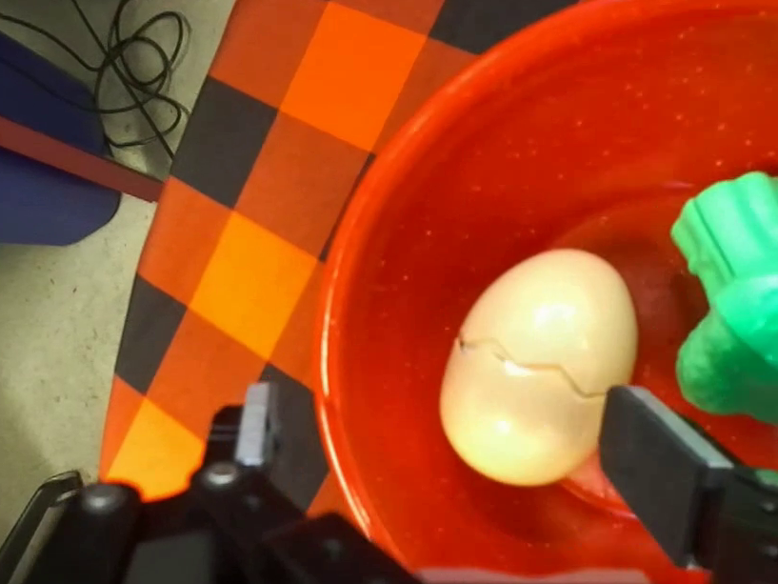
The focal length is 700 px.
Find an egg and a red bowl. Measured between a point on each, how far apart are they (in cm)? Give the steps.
Egg: at (547, 340), depth: about 17.7 cm
Red bowl: at (661, 92), depth: about 17.6 cm
Offset in the image plane: about 6.9 cm
Depth offset = 17.7 - 17.6 = 0.1 cm
Straight-line distance = sqrt(offset in the image plane^2 + depth offset^2) = sqrt(6.9^2 + 0.1^2) = 6.9 cm
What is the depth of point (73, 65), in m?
1.35
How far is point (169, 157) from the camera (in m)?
1.25
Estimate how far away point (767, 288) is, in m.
0.14
